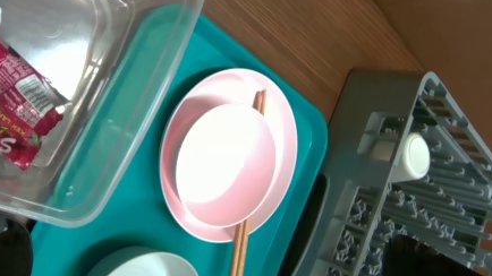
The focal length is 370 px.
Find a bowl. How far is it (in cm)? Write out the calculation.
Location: (226, 156)
Opposite edges: (225, 104), (225, 226)
Size in pixels = 226 - 104 = 122 px
Physical size ≈ 12.6 cm
Depth = focal length * physical size / size in pixels = 370 * 12.6 / 122 = 38.2 cm
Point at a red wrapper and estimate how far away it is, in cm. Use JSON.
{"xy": [1, 88], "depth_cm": 25.8}
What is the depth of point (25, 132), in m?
0.268
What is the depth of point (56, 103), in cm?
28.9
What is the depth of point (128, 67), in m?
0.314
